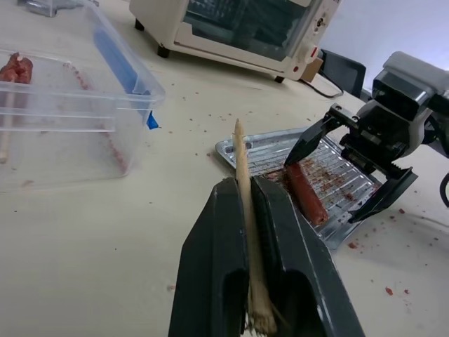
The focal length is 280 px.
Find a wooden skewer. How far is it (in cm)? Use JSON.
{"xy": [261, 316], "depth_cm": 6.2}
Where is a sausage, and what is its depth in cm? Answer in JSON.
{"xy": [312, 208], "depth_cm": 23.9}
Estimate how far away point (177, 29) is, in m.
0.389
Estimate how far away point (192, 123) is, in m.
0.298
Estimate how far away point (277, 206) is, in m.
0.073
